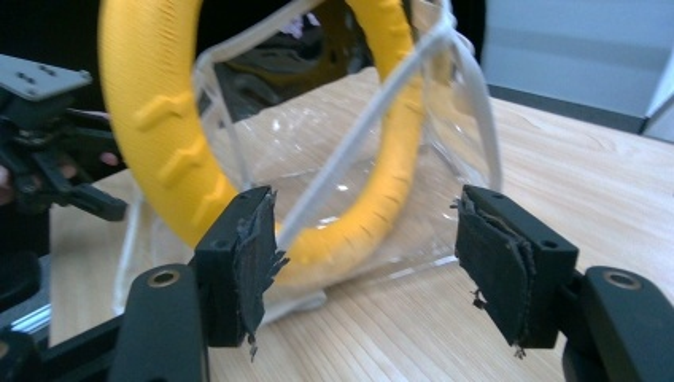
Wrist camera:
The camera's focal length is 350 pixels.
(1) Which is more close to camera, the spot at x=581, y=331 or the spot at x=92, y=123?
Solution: The spot at x=581, y=331 is nearer the lens.
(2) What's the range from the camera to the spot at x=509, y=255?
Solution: About 7.8 cm from the camera.
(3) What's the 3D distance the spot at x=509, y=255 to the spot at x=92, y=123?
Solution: roughly 40.5 cm
